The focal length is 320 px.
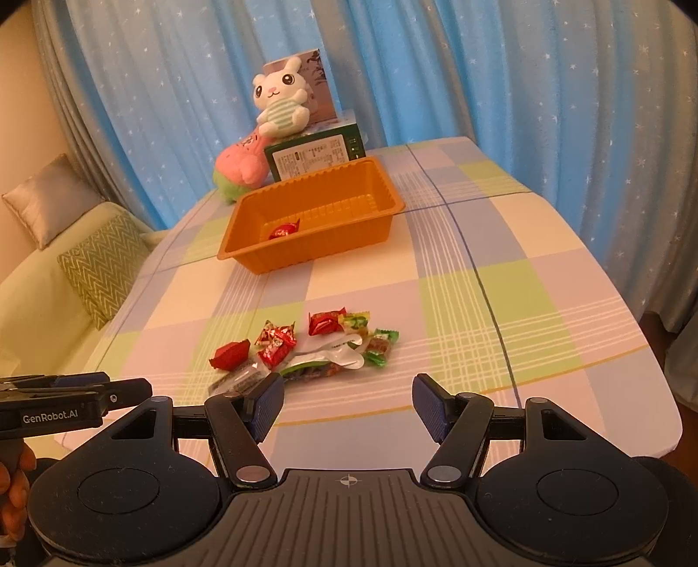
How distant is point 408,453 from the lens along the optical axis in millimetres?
242

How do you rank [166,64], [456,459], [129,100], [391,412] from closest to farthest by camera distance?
[456,459]
[391,412]
[166,64]
[129,100]

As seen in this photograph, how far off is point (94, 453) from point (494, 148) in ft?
3.43

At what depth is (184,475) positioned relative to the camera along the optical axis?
0.171 feet

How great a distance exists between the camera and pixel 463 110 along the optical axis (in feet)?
2.36

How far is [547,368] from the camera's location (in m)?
0.26

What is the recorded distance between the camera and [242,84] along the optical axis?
864 millimetres

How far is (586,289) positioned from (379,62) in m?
0.80

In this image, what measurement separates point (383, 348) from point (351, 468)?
119 mm

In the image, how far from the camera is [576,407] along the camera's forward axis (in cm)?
22.1

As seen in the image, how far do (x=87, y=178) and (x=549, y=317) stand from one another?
1932mm

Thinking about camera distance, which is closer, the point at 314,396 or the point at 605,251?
the point at 314,396

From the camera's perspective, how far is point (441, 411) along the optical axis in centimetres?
9.3

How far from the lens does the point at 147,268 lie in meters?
0.64

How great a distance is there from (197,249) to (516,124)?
0.91 metres

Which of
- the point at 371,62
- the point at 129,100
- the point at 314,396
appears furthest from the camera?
the point at 129,100

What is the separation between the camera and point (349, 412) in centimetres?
28.5

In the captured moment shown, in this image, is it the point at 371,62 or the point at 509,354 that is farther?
the point at 371,62

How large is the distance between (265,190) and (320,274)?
0.24 metres

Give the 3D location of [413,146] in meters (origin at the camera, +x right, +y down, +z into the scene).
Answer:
(0.169, -0.404, 0.773)

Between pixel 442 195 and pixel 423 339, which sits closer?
pixel 423 339

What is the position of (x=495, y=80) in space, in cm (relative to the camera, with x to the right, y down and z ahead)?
(40.5, -60.9, 68.1)

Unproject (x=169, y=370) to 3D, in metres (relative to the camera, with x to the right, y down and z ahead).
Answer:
(-0.239, 0.091, 0.382)
